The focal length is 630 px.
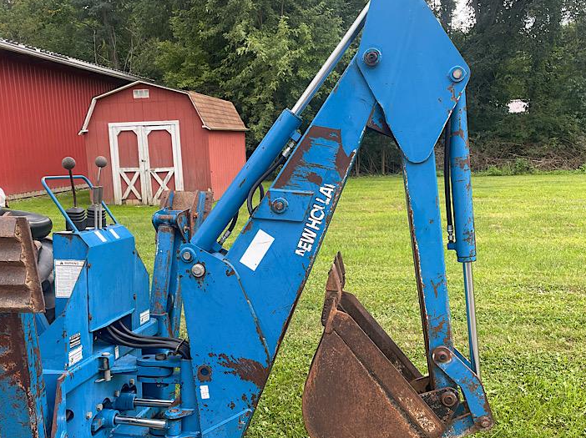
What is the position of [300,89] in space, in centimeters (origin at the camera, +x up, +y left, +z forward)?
(476, -29, 2359)

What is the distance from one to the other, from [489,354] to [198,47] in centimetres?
2236

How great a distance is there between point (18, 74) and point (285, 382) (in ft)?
45.6

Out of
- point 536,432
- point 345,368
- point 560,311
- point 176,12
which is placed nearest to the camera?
point 345,368

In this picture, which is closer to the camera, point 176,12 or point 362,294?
point 362,294

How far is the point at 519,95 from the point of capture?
2778 cm

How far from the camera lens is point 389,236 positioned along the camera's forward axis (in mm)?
9492

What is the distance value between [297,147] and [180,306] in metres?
1.60

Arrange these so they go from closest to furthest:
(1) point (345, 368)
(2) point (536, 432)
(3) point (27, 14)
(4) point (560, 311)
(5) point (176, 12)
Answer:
(1) point (345, 368) < (2) point (536, 432) < (4) point (560, 311) < (5) point (176, 12) < (3) point (27, 14)

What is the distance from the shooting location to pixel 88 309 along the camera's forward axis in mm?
2562

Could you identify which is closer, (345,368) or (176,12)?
(345,368)

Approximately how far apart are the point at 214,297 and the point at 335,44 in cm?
2241

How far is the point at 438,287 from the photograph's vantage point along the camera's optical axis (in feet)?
7.85

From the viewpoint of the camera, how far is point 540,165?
85.1ft

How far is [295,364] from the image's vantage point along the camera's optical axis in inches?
173

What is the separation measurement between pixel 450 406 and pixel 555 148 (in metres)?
26.6

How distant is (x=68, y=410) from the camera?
7.85 feet

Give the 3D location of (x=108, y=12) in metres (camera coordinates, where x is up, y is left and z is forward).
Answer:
(10.93, 9.75, 33.95)

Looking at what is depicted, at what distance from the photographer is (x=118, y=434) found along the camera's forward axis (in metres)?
2.64

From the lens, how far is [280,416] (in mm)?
3631

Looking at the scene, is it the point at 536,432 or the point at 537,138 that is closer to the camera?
the point at 536,432

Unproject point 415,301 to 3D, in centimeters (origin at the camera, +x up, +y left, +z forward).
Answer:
(-78, -114, 588)

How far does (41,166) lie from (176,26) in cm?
1139
